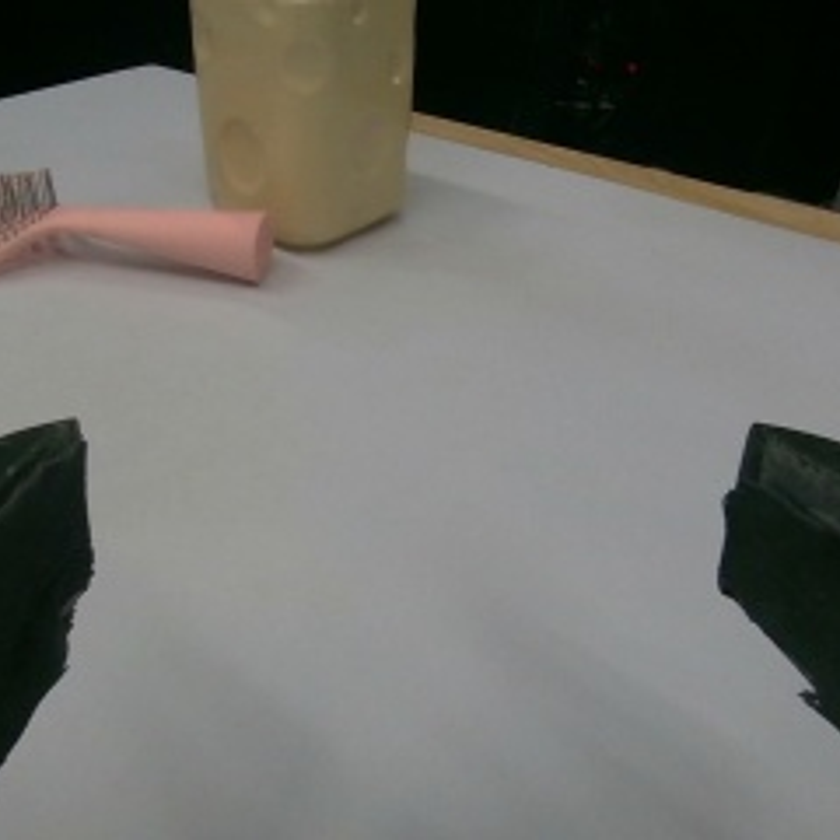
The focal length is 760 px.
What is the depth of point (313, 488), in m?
0.23
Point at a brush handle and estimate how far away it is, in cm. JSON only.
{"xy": [218, 239], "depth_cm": 32.6}
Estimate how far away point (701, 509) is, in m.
0.22
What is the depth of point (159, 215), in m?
0.34
